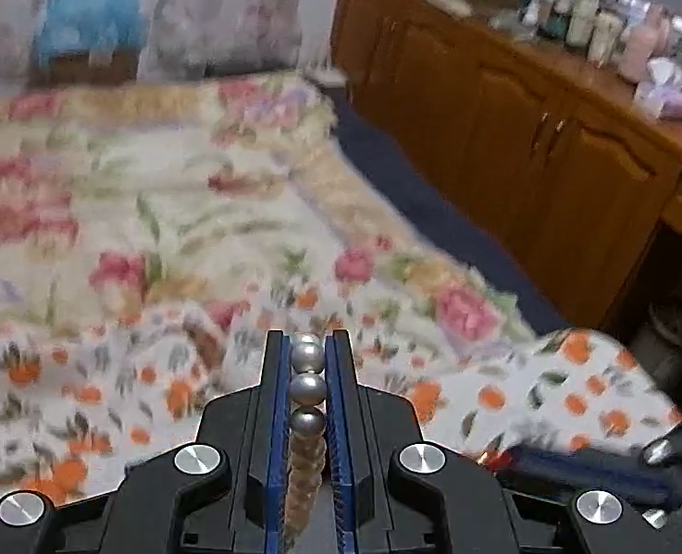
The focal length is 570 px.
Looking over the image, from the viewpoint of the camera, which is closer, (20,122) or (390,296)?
(390,296)

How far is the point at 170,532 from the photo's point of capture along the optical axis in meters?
0.069

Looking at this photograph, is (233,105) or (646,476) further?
(233,105)

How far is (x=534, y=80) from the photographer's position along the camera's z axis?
56.40 inches

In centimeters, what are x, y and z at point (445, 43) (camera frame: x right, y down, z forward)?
(34.0, -73.3, 167.7)

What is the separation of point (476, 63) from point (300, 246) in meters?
0.991

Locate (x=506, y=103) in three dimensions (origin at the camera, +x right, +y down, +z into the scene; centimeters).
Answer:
(47.9, -48.6, 152.7)

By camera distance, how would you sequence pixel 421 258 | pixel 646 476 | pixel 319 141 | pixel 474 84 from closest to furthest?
pixel 646 476 < pixel 421 258 < pixel 319 141 < pixel 474 84

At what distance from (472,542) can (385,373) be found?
0.702 meters

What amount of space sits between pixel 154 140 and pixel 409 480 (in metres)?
1.165

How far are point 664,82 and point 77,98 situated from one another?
143.1 cm

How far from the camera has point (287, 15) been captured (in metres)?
1.985

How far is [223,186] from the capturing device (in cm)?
104.8

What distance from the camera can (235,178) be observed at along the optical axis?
42.62 inches

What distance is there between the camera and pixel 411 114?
1.898 meters

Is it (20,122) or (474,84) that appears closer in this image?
(20,122)

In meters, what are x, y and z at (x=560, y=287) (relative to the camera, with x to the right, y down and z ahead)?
(0.614, 0.040, 1.517)

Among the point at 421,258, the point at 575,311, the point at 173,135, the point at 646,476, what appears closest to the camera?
the point at 646,476

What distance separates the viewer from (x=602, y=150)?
1300 millimetres

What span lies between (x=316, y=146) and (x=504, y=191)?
0.647 metres

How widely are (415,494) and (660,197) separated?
1359 millimetres

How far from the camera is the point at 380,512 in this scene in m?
0.078

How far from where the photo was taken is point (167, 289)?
0.806 metres
